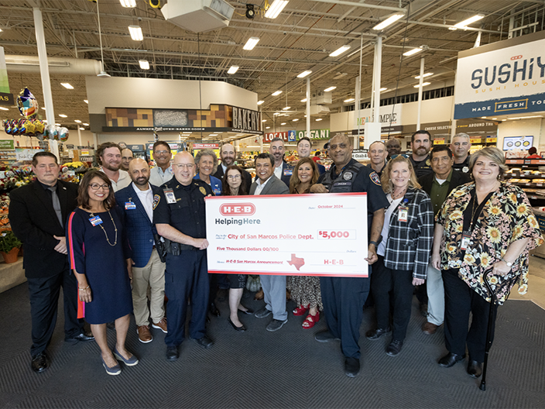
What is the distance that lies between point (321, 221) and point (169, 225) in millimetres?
1231

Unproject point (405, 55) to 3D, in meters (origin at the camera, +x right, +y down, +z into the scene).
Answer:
(5.46, -6.15, 11.95)

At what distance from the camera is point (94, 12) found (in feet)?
25.2

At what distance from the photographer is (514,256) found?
1.92 meters

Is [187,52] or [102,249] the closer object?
[102,249]

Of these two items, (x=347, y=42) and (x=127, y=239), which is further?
(x=347, y=42)

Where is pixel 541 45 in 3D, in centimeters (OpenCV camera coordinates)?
(605, -359, 660)

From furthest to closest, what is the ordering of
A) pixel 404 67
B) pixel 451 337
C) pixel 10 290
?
pixel 404 67 → pixel 10 290 → pixel 451 337

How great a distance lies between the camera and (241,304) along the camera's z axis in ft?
11.3

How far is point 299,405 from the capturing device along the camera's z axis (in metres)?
2.03

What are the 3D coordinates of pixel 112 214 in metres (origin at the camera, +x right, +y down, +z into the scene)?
(-1.25, 0.08, 2.21)

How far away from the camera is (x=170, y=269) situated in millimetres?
2412

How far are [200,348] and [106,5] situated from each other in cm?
909

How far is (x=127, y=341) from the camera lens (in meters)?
2.77

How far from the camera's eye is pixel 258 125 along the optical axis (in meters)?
15.6

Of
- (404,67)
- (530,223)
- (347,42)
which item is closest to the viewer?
(530,223)

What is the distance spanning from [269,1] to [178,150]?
561 centimetres

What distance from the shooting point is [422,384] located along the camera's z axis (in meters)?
2.19

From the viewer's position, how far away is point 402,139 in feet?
61.5

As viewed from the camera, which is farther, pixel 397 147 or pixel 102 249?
pixel 397 147

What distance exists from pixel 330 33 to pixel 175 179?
987 centimetres

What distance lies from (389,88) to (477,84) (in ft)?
40.0

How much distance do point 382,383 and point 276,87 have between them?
18426mm
